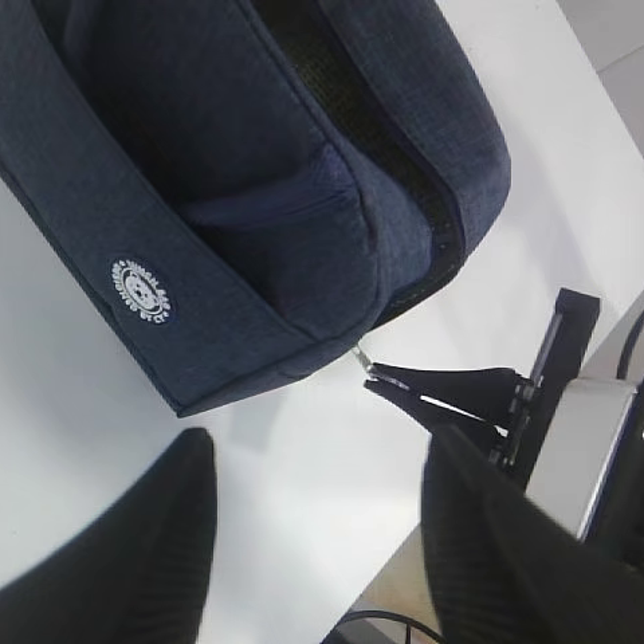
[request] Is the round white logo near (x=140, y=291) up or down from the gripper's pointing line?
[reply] down
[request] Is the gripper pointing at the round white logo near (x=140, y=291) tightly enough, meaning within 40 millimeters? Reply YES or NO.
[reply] NO
